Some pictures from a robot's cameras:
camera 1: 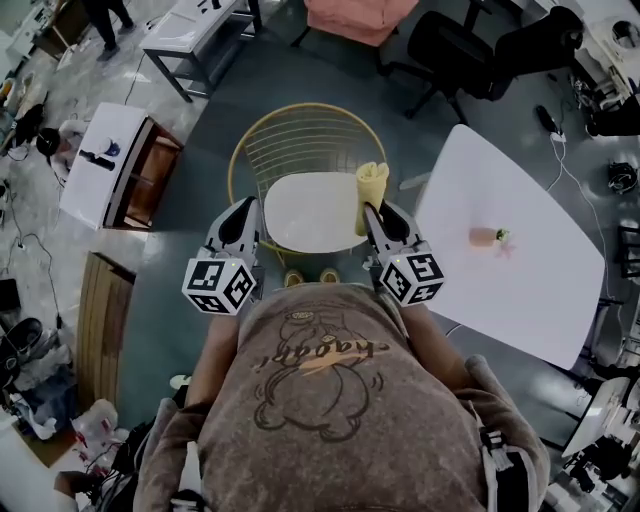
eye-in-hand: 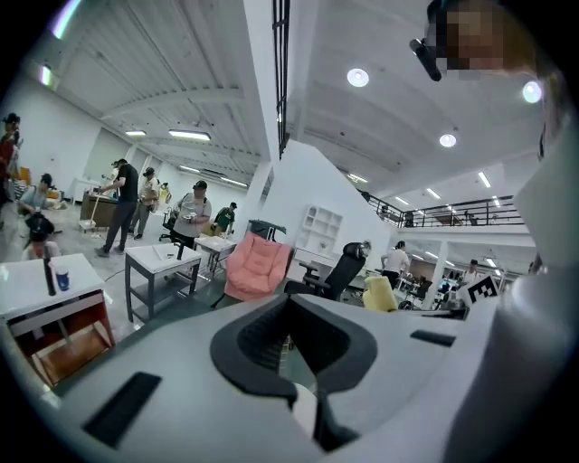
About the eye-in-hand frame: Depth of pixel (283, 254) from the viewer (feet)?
around 5.8 ft

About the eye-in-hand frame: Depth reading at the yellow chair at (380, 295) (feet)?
around 0.6 ft

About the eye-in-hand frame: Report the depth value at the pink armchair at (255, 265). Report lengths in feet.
around 5.5 ft

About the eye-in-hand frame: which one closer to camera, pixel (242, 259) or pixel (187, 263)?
pixel (187, 263)

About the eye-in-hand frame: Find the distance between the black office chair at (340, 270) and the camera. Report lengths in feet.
around 4.6 ft

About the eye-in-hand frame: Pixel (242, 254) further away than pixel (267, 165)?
no

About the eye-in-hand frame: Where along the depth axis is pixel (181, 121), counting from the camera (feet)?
around 6.4 ft

